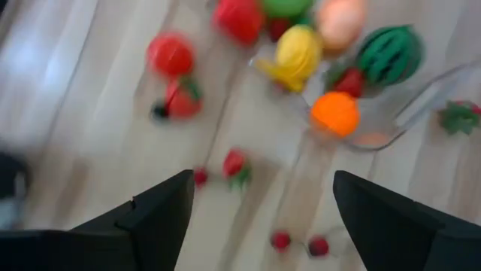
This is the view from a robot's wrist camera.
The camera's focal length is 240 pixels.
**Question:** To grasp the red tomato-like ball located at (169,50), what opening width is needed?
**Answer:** 5.1 centimetres wide.

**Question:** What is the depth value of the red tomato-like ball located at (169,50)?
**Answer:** About 27.6 centimetres.

